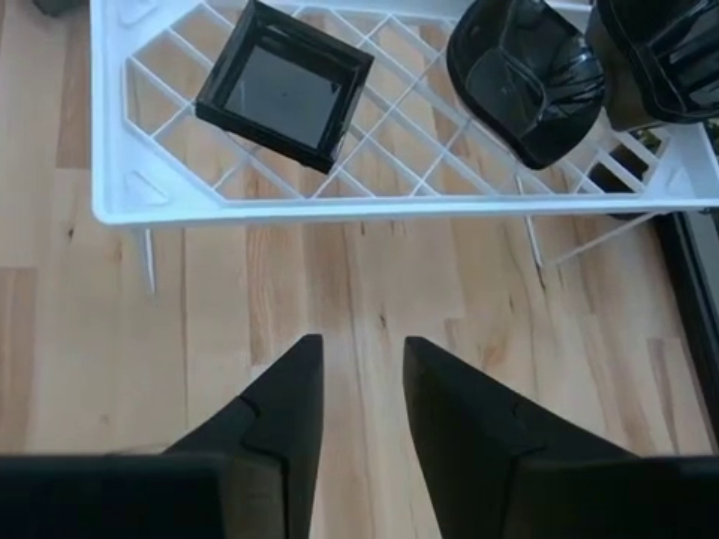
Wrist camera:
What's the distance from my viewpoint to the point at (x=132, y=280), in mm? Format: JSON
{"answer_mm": 329}
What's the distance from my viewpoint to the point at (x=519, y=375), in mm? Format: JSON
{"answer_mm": 403}
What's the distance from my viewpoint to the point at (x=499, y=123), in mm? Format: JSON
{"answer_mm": 235}
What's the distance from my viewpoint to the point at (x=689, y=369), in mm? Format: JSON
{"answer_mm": 459}
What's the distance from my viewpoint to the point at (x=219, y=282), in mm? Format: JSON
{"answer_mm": 348}
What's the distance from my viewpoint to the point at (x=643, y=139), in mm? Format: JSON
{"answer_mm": 330}
